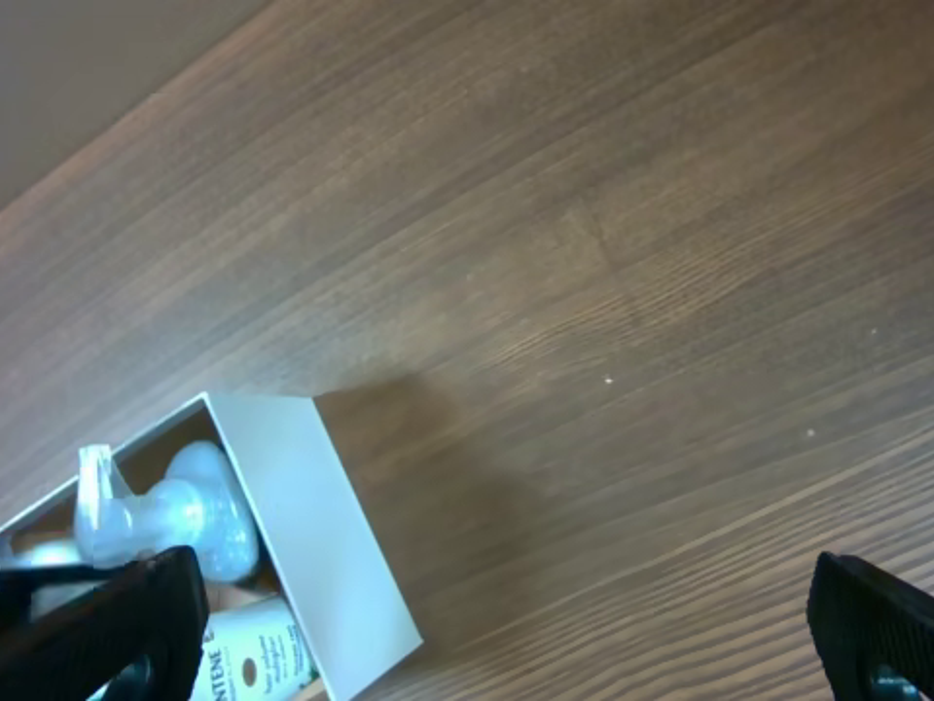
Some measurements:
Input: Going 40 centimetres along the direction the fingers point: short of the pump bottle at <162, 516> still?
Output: no
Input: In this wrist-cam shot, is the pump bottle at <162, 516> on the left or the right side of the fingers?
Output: With respect to the fingers, the pump bottle at <162, 516> is located on the left.
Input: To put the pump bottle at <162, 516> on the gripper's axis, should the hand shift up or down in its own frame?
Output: For pointing at the pump bottle at <162, 516>, the required vertical shift in the gripper frame is down.
